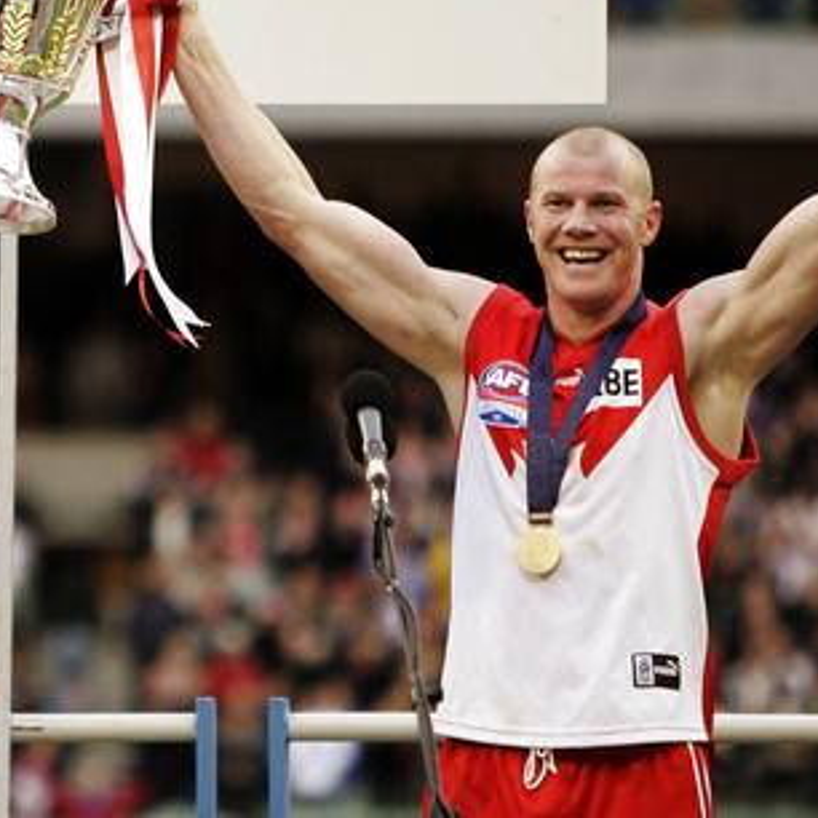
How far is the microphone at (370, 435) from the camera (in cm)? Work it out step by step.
Opposite edges: (363, 368), (374, 485)
True size across the line of sight ≈ 18.7 cm
Size in the image = √((374 - 363)² + (485 - 368)²) = 118 px
Focal length ≈ 6920 px
Distance = focal length × true size / size in the image = 6920 × 18.7 / 118 = 1096.6 cm
